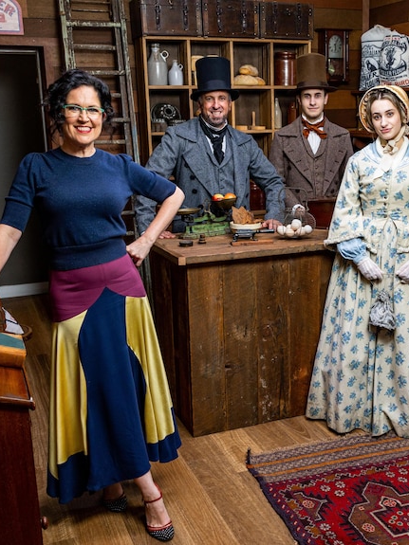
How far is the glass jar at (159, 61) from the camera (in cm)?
518.0
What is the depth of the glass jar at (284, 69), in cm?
566.0
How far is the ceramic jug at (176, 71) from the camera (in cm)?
522.7
